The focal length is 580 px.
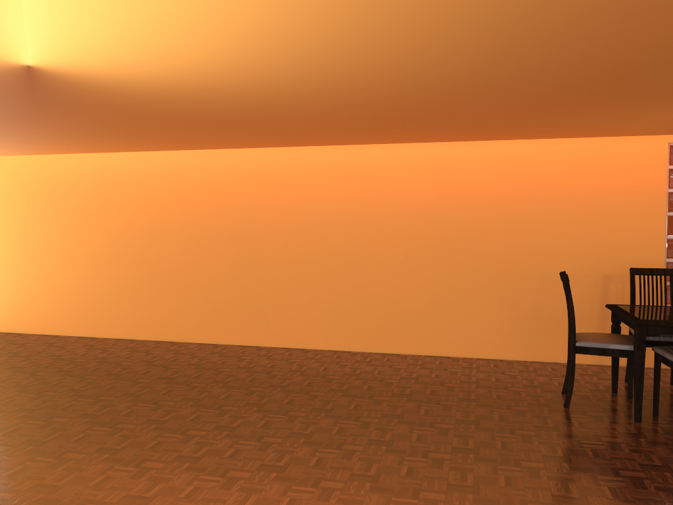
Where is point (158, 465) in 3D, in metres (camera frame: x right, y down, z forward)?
(-0.81, 0.97, 2.64)

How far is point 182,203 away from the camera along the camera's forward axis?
17.6ft

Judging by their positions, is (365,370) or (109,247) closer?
(365,370)

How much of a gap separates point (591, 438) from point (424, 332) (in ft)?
6.55

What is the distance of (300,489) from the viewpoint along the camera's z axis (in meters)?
2.41

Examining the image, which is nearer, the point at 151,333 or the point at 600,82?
the point at 600,82

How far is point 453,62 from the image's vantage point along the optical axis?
2.24 m

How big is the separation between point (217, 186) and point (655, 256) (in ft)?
12.0

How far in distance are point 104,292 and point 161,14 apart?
4.38 meters

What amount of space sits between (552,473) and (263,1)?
7.35 ft

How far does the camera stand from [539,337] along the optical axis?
4.67 m

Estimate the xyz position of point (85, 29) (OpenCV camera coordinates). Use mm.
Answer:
(-801, -711, 1858)

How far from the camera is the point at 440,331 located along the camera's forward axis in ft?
15.9

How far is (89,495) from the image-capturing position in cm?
235

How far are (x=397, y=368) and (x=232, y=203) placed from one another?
6.84 ft

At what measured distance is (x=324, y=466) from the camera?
2639mm

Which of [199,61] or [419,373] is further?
[419,373]

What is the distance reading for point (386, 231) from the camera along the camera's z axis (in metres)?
4.93

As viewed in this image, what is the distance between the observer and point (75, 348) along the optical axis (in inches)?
203

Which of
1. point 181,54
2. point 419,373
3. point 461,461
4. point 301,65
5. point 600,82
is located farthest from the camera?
point 419,373

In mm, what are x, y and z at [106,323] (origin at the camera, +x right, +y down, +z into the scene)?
(-2213, 687, 5615)

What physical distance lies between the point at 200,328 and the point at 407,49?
3.91 metres

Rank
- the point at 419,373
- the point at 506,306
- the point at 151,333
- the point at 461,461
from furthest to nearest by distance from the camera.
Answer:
the point at 151,333 → the point at 506,306 → the point at 419,373 → the point at 461,461
